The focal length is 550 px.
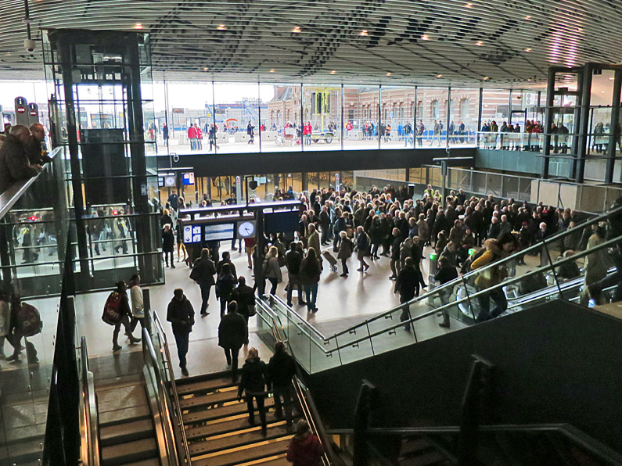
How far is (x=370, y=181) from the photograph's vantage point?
29.6m

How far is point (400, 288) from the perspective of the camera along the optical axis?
10.6m

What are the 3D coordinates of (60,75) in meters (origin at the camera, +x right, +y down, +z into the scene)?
(-4.69, -2.95, 10.15)

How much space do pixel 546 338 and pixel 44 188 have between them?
234 inches

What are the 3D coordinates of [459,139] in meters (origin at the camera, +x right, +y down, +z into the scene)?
(8.01, -5.04, 29.41)

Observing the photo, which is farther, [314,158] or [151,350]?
[314,158]

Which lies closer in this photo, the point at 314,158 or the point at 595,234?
the point at 595,234

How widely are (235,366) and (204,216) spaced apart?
11.6 feet

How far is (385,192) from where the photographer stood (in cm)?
2280

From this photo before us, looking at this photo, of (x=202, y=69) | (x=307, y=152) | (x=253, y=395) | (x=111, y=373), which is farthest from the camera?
(x=307, y=152)

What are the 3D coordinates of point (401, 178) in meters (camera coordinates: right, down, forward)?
(4.98, -2.98, 29.95)

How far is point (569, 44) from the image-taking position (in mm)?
16854

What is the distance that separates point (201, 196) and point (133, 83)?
1809 centimetres

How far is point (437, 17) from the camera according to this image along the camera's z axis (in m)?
12.9

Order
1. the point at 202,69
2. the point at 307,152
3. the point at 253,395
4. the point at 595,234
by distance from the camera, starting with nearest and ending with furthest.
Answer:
the point at 595,234, the point at 253,395, the point at 202,69, the point at 307,152

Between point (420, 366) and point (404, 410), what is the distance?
769 mm

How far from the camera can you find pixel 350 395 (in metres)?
8.49

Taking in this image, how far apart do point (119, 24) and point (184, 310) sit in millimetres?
8268

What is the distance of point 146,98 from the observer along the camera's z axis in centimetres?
1093

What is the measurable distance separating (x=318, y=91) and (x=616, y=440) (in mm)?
26703

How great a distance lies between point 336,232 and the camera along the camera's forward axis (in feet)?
55.5

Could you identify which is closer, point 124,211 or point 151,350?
point 151,350

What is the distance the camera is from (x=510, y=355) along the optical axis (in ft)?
18.9
